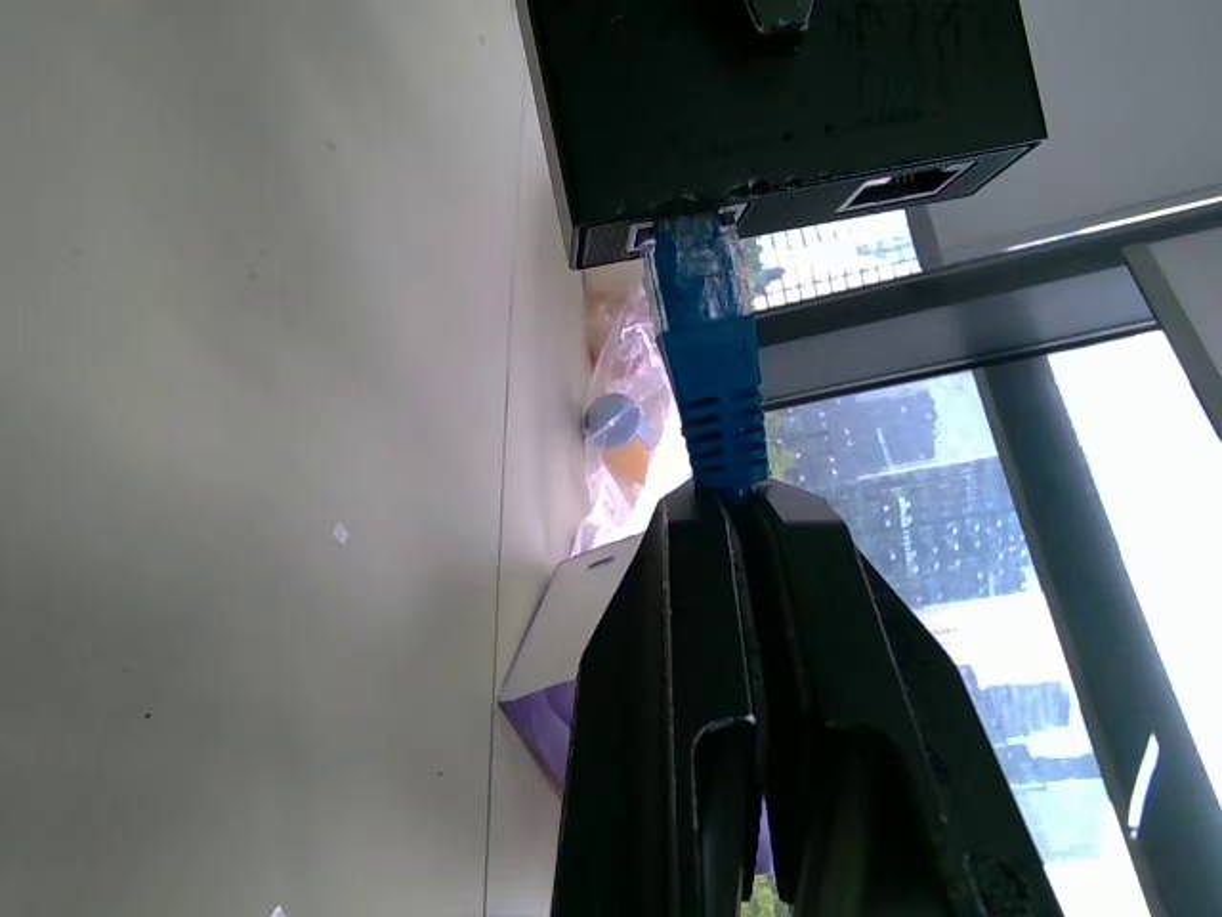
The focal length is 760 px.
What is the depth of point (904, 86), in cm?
8.3
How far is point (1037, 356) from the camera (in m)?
0.990
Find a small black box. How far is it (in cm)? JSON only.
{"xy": [888, 106], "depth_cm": 8.3}
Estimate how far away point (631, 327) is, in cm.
54.6
